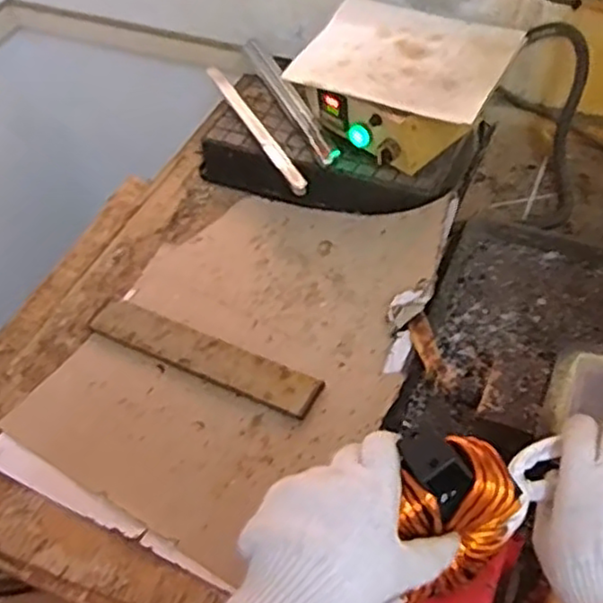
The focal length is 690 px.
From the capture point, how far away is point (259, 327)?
2.824ft

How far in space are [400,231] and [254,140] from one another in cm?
25.6

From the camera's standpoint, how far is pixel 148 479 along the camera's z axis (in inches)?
29.49

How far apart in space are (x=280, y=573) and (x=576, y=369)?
387mm

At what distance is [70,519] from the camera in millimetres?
733

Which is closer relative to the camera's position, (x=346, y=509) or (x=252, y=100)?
(x=346, y=509)

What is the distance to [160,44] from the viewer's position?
134.0 centimetres

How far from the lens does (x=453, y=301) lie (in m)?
0.803

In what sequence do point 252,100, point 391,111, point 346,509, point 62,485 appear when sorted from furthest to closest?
point 252,100 → point 391,111 → point 62,485 → point 346,509

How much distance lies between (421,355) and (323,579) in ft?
1.311

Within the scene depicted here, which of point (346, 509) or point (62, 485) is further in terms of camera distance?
point (62, 485)

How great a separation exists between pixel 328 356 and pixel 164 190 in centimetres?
39.4

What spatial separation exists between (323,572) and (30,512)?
496 millimetres

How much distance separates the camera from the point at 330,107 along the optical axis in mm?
938

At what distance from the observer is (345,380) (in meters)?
0.779

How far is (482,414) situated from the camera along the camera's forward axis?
63.0 centimetres

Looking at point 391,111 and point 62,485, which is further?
point 391,111

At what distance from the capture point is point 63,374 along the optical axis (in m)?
0.858

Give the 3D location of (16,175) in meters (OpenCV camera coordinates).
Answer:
(-0.664, -0.291, 1.752)

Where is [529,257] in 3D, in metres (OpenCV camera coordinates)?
(0.288, -0.054, 0.837)

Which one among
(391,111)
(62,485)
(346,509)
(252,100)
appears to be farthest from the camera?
(252,100)

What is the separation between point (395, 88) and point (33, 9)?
33.12 inches

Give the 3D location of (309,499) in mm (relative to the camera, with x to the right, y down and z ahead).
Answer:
(5, 112, 381)
